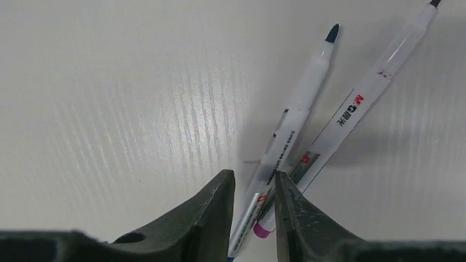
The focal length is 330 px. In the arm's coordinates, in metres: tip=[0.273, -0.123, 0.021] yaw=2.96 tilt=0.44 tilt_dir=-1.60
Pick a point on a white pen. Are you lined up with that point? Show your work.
White pen: at (295, 115)
Spot straight below the gripper: (271, 169)
Error right in the picture ≈ 0.010 m
Error up in the picture ≈ 0.027 m
Picture right, in the arm's axes = (cos(yaw), sin(yaw)) = (cos(2.96), sin(2.96)) = (-0.984, 0.181)
Picture up, in the arm's axes = (-sin(yaw), cos(yaw)) = (-0.181, -0.984)
Move = error right × picture right + error up × picture up = 0.010 × (-0.984, 0.181) + 0.027 × (-0.181, -0.984) = (-0.015, -0.025) m
New position = tip + move = (0.273, -0.123) + (-0.015, -0.025) = (0.258, -0.148) m
Length of the move = √((-0.015)² + (-0.025)²) = 0.029 m
Lined up (within 0.02 m)? 0.029 ≥ 0.02, so no
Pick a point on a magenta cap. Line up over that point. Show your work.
Magenta cap: at (261, 232)
Spot straight below the gripper: (271, 169)
Error right in the picture ≈ -0.005 m
Error up in the picture ≈ -0.037 m
Picture right, in the arm's axes = (cos(yaw), sin(yaw)) = (cos(2.96), sin(2.96)) = (-0.984, 0.181)
Picture up, in the arm's axes = (-sin(yaw), cos(yaw)) = (-0.181, -0.984)
Move = error right × picture right + error up × picture up = -0.005 × (-0.984, 0.181) + (-0.037) × (-0.181, -0.984) = (0.012, 0.036) m
New position = tip + move = (0.273, -0.123) + (0.012, 0.036) = (0.285, -0.087) m
Length of the move = √(0.012² + 0.036²) = 0.038 m
Already lined up (within 0.02 m)? 0.038 ≥ 0.02, so no
